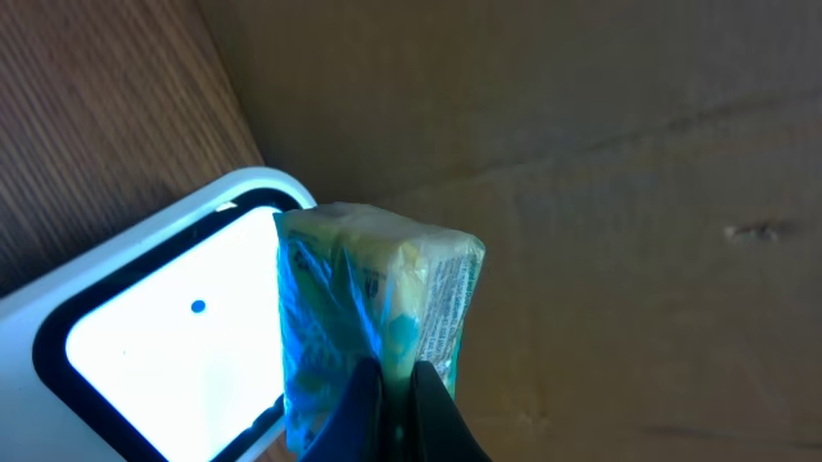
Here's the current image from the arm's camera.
**Question:** Pushing the white rounded scanner at x=143, y=347 over toward the blue-green plastic-wrapped packet at x=374, y=302: right or left, camera view?
**Answer:** right

**Question:** Suppose someone at the camera is told the white rounded scanner at x=143, y=347 is leftward of the blue-green plastic-wrapped packet at x=374, y=302. Were they told the truth?
**Answer:** yes

